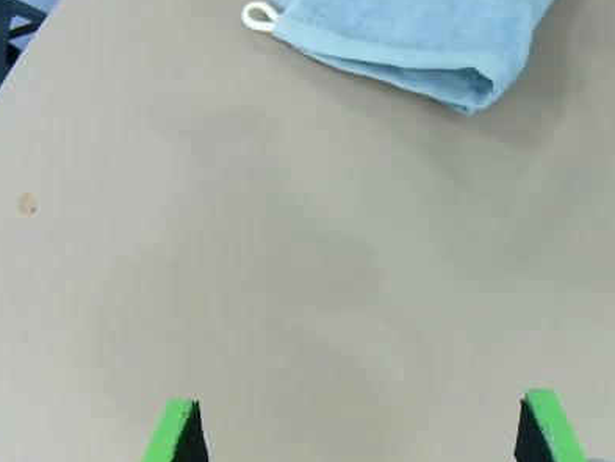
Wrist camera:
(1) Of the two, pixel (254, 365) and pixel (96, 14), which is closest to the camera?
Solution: pixel (254, 365)
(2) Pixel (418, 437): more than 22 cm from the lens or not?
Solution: yes
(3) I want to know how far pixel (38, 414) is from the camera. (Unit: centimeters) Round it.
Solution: ~40 cm
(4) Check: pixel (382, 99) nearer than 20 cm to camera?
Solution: no
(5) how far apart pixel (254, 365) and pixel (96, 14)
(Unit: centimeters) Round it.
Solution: ~31 cm
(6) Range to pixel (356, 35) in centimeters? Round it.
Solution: ~39 cm
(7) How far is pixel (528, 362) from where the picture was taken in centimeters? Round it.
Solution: ~35 cm
